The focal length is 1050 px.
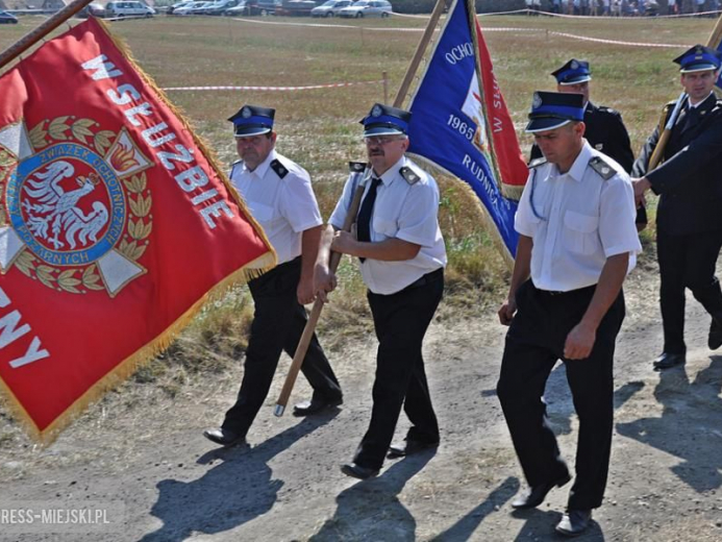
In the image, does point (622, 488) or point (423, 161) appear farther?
point (423, 161)

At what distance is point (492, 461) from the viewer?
218 inches

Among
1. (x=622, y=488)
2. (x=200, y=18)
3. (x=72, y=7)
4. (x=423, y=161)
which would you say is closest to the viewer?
(x=72, y=7)

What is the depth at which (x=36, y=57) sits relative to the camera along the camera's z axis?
444 cm

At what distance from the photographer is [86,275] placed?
438cm

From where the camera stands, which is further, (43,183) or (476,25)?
(476,25)

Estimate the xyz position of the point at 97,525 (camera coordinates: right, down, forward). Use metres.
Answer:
(-1.29, 1.25, 5.16)

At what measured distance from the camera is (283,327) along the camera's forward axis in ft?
19.8

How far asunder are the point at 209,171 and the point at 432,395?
2586mm

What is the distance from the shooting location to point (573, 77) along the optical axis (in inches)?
259

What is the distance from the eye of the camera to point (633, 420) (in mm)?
5975

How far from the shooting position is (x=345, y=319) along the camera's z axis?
766 cm

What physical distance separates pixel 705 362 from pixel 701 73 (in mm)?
1862

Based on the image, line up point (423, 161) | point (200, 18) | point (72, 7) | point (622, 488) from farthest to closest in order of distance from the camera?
1. point (200, 18)
2. point (423, 161)
3. point (622, 488)
4. point (72, 7)

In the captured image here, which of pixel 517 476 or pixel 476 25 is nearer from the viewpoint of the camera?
pixel 517 476

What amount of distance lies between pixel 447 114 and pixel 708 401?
2322 millimetres

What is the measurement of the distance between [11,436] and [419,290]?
2.51 metres

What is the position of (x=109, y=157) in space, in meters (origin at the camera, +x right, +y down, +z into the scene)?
(-1.06, -0.48, 4.45)

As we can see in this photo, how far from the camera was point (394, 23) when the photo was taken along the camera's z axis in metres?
51.8

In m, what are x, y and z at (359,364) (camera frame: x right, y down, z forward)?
(-0.01, 0.64, 7.15)

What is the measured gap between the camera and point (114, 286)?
4445 mm

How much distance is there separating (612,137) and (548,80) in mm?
21158

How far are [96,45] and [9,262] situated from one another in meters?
1.04
